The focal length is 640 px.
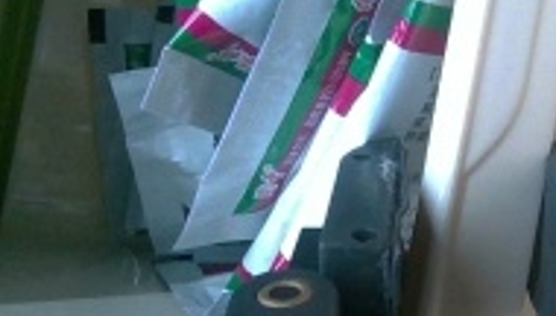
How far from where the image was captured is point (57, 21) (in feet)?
0.661

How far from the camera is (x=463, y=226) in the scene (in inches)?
3.10

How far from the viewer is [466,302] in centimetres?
7.9

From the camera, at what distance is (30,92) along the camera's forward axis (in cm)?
20.1

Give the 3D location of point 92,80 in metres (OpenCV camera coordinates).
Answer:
(-0.053, -0.023, 0.203)

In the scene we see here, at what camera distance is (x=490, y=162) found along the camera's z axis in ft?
0.261

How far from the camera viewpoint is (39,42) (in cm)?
20.0

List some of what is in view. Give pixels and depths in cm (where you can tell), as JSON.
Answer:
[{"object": "sachets", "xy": [302, 57]}, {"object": "white box wall", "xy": [507, 45], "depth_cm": 7.9}]

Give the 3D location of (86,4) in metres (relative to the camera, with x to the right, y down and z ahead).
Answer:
(-0.055, -0.045, 0.203)

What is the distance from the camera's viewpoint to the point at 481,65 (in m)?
0.078

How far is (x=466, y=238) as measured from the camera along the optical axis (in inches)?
3.11

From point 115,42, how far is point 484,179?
0.146 meters
